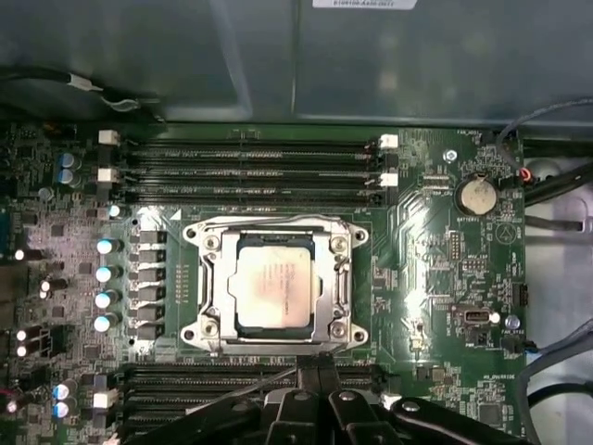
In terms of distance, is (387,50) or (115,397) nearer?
(387,50)

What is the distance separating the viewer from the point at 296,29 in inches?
4.73

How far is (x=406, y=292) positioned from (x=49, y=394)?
8.04 inches

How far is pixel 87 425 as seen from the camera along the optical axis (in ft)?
0.653

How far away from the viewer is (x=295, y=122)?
8.20 inches

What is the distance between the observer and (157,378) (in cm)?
19.8

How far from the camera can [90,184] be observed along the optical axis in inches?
8.06

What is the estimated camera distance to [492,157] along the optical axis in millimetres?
211

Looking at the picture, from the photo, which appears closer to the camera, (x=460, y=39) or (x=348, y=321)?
(x=460, y=39)

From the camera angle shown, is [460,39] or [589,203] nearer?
[460,39]

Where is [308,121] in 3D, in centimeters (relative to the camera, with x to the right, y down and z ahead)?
(0.8, -5.9, 20.8)

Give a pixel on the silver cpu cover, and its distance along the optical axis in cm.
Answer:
(212, 277), 19.9 cm

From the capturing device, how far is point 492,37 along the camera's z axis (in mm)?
124

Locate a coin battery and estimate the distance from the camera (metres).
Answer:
(477,195), 0.204 metres

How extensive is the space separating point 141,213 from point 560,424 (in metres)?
0.275

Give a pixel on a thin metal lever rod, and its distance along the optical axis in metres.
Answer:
(263, 382), 0.195 metres

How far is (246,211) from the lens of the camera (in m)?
0.205

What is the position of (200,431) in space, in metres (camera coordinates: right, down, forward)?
(-0.024, 0.052, 0.093)

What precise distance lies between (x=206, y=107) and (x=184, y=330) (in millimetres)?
122

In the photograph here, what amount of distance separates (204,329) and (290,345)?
47 mm
